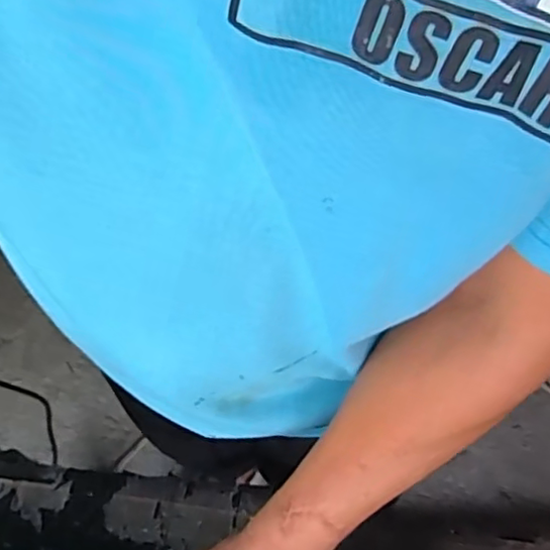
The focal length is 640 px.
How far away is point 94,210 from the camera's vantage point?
0.892 feet

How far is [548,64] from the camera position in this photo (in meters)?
0.168

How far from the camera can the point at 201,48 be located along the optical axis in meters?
0.205

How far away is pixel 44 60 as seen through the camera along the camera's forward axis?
0.226 m

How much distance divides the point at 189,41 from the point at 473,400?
206 mm

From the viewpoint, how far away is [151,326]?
31.8cm

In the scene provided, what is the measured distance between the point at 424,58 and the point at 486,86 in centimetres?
1.9

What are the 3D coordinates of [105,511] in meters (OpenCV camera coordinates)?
(-0.147, 0.207, 0.538)

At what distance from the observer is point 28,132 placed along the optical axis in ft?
0.812

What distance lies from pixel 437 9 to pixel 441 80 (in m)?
0.019

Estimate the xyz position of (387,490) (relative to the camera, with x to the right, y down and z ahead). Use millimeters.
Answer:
(68, 131, 366)

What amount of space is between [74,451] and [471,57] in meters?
1.314

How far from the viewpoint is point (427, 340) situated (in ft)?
1.037

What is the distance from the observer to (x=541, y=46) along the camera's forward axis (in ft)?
0.542

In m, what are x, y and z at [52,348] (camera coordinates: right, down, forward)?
(-0.489, 0.173, 1.430)

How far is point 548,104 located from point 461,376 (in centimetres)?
16.2

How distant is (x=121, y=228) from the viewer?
27.7 cm
